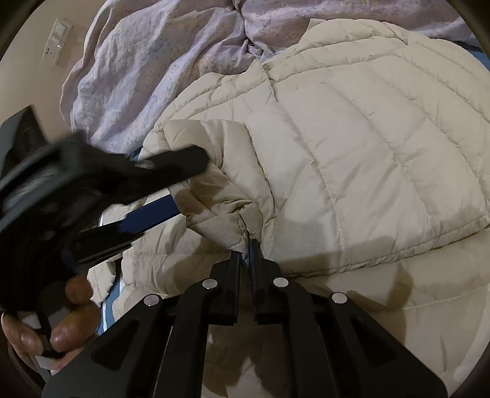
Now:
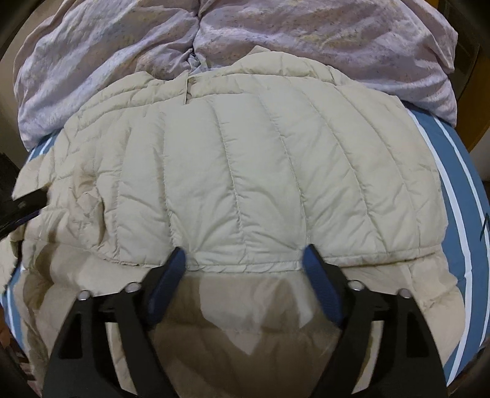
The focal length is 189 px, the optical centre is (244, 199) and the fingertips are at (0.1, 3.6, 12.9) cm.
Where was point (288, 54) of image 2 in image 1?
[344, 19]
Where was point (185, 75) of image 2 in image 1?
[257, 63]
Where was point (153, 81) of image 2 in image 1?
[226, 78]
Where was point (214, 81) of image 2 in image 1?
[290, 61]
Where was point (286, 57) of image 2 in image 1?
[345, 23]
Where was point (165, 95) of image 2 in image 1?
[247, 87]
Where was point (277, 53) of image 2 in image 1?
[334, 21]
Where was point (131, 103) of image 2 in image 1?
[212, 103]
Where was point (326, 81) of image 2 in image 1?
[390, 37]
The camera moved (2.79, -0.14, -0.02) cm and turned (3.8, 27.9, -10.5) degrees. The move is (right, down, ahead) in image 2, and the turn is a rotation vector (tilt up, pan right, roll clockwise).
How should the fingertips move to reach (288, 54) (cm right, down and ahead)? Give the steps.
Match in image 1: (344, 19)
Lens distortion: too large to triangulate
Depth ≈ 20.1 cm
Right of the camera ≈ 6.1 cm
Down from the camera ≈ -20.2 cm
Offset = (right, down, depth) - fingertips = (6.1, -20.2, 20.1) - (0.1, 3.6, 12.9) = (6.0, -23.8, 7.2) cm
Would the fingertips close on that exact spot? no
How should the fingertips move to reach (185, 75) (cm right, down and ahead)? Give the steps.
Match in image 1: (257, 63)
Lens distortion: too large to triangulate
Depth ≈ 20.5 cm
Right of the camera ≈ -8.0 cm
Down from the camera ≈ -16.8 cm
Offset = (right, down, depth) - fingertips = (-8.0, -16.8, 20.5) - (0.1, 3.6, 12.9) = (-8.1, -20.4, 7.6) cm
Would the fingertips close on that exact spot? no
